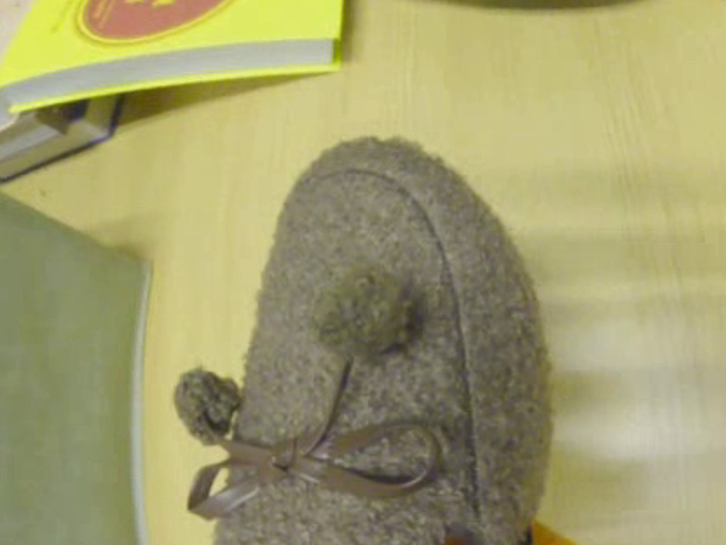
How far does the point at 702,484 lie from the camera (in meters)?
0.240

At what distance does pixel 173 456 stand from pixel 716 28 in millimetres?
496

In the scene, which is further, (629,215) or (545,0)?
(545,0)

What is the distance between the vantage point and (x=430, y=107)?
1.168 feet

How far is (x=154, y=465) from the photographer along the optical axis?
1.169 ft

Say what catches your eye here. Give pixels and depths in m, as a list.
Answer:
- shoe (386, 369): 0.132 m

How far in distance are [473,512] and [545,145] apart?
269 mm

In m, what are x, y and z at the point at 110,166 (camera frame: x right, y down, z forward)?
(-0.216, -0.103, 0.444)

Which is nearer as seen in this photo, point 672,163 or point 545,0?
point 672,163

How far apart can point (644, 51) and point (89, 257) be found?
15.16 inches

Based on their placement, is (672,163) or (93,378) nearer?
(672,163)

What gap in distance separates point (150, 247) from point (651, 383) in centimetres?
34.8

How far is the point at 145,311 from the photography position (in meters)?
0.389

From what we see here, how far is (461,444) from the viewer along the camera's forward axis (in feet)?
0.396

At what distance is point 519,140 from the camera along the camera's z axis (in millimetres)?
329

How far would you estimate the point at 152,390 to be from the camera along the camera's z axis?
37.1 centimetres

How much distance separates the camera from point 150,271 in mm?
397

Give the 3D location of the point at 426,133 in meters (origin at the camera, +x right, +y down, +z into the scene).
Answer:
(0.037, -0.101, 0.351)
